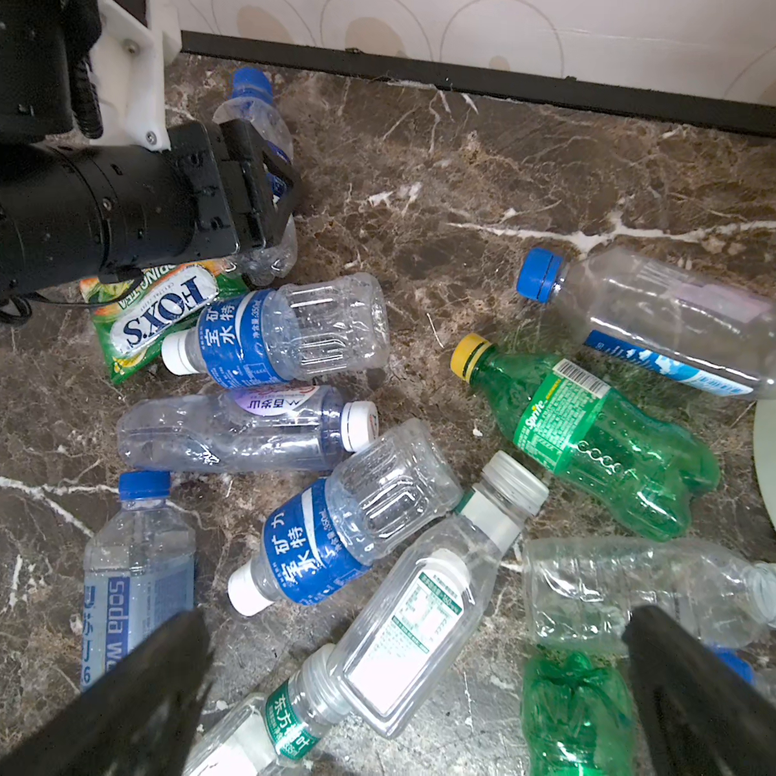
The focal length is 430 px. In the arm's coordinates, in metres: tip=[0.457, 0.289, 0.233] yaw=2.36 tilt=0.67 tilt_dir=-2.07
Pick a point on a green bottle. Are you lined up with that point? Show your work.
Green bottle: pixel (583, 431)
Where the gripper would land if lowered vertically: (473, 524)
Gap right in the image ~ 0.063 m
Gap up in the image ~ 0.050 m
Image right, in the arm's axes = (cos(yaw), sin(yaw)) = (cos(2.36), sin(2.36)) = (-0.710, 0.704)
Image up, in the arm's axes = (-sin(yaw), cos(yaw)) = (-0.704, -0.710)
Move = gap right * image right + gap up * image up = 0.063 * (-0.710, 0.704) + 0.050 * (-0.704, -0.710) = (-0.080, 0.009) m
New position = tip + move = (0.457, 0.289) + (-0.080, 0.009) = (0.377, 0.298) m
Distance to move = sqrt((-0.080)**2 + 0.009**2) = 0.081 m
Lined up (within 0.02 m)? 0.081 >= 0.02, so no
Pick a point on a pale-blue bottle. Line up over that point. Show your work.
Pale-blue bottle: pixel (134, 590)
Where the gripper would land if lowered vertically: (473, 524)
Gap right in the image ~ -0.221 m
Gap up in the image ~ -0.043 m
Image right, in the arm's axes = (cos(yaw), sin(yaw)) = (cos(2.36), sin(2.36)) = (-0.710, 0.704)
Image up, in the arm's axes = (-sin(yaw), cos(yaw)) = (-0.704, -0.710)
Move = gap right * image right + gap up * image up = -0.221 * (-0.710, 0.704) + (-0.043) * (-0.704, -0.710) = (0.187, -0.125) m
New position = tip + move = (0.457, 0.289) + (0.187, -0.125) = (0.644, 0.164) m
Distance to move = sqrt(0.187**2 + (-0.125)**2) = 0.225 m
Lined up already (within 0.02 m)? 0.225 >= 0.02, so no
